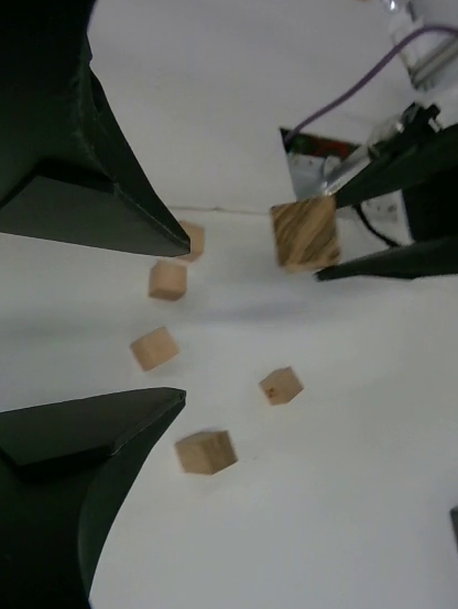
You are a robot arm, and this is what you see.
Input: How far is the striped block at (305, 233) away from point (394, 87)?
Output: Roughly 72.7 centimetres.
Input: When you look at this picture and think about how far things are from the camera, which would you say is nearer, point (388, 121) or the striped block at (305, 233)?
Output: The striped block at (305, 233).
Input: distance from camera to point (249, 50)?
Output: Roughly 61.5 centimetres.
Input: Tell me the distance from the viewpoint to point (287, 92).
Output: Roughly 63.1 centimetres.
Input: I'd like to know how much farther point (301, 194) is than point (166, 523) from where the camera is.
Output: Roughly 19.4 centimetres.
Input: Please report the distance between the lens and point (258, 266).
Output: Roughly 52.3 centimetres.
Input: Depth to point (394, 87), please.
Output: Roughly 78.2 centimetres.
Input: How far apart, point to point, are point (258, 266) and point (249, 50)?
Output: Roughly 32.2 centimetres.
